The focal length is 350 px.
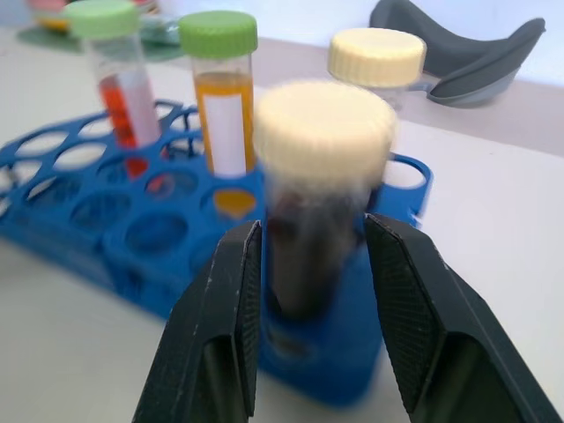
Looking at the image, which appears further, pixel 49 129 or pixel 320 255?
pixel 49 129

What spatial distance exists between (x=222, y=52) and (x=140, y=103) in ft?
0.25

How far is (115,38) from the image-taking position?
17.2 cm

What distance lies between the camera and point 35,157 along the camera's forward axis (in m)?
0.20

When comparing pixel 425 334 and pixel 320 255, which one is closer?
pixel 425 334

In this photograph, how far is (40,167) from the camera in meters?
0.20

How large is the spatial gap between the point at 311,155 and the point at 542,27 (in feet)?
1.30

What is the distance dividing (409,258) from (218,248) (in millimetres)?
40

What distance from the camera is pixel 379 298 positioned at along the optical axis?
0.278 feet

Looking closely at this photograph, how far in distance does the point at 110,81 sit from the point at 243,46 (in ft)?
0.27

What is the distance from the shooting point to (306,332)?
0.11 metres

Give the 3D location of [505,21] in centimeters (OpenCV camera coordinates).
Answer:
(26.5, -22.0, 40.0)

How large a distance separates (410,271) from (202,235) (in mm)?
102

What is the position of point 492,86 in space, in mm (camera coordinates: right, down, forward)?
(231, -133, 370)

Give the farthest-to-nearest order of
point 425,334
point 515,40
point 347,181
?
point 515,40, point 347,181, point 425,334

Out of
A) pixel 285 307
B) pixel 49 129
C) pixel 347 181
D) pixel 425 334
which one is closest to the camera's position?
pixel 425 334

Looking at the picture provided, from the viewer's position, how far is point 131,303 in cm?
17.6

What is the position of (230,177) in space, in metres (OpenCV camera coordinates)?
(-0.026, -0.018, 0.188)

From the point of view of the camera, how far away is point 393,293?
75mm

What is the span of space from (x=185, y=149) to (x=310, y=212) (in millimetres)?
154

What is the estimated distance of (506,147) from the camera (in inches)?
11.71

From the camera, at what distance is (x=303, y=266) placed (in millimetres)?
99
